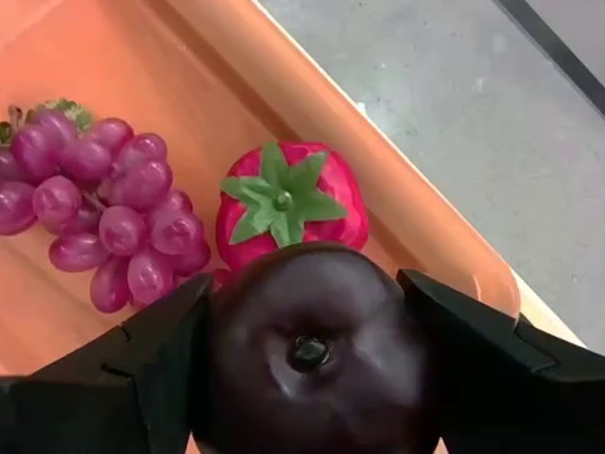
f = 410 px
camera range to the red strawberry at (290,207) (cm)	15.1
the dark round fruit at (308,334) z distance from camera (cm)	7.8
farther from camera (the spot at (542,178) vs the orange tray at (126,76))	spot at (542,178)
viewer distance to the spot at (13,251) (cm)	18.0
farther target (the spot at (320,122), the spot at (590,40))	spot at (590,40)
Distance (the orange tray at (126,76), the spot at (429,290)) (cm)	18.1
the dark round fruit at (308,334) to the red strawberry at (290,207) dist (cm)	7.9
